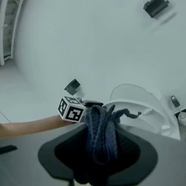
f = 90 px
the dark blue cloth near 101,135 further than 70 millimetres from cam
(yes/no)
yes

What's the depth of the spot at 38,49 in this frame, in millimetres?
It's roughly 1066 millimetres from the lens.

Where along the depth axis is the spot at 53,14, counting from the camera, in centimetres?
68.3 centimetres from the camera.

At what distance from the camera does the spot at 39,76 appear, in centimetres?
Estimated at 136.5 centimetres.

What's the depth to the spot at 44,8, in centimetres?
About 67.1 centimetres.

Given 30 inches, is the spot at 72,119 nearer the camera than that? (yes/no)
yes

